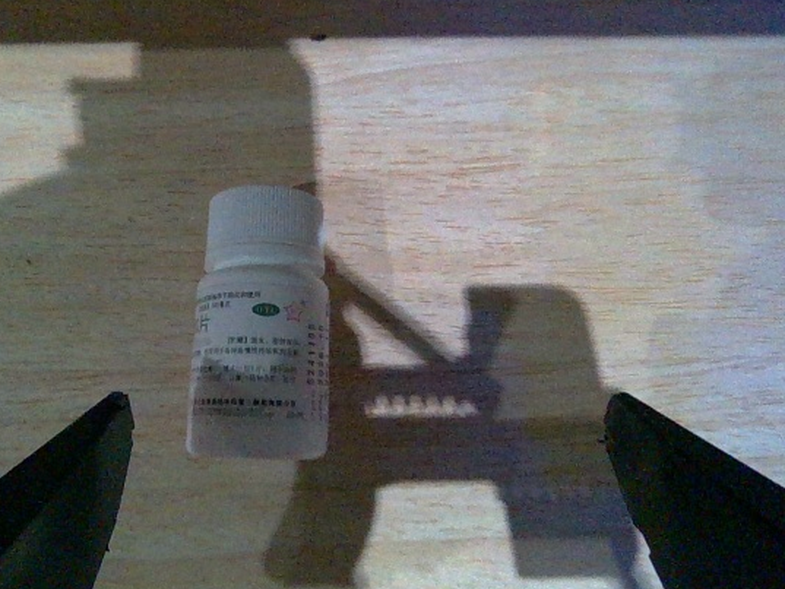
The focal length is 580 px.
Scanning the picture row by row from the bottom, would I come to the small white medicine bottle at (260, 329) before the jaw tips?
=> No.
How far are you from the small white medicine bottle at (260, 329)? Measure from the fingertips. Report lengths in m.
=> 0.029 m.
